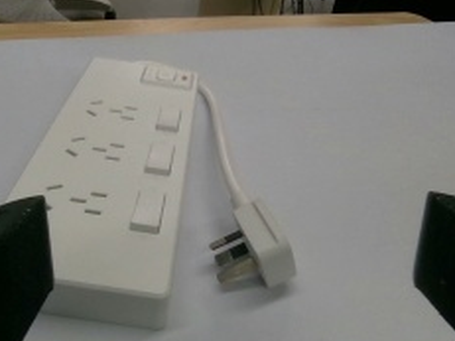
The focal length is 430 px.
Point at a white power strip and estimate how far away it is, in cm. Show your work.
Position in the image: (107, 166)
Edge pixels: (21, 178), (179, 199)
Span in pixels = √((179 − 21)² + (199 − 178)²) = 159 px
True span ≈ 8.3 cm
Distance = focal length × true span / span in pixels = 430 × 8.3 / 159 = 22.4 cm
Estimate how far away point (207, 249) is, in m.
0.236
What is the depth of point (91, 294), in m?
0.183
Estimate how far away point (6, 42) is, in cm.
39.1
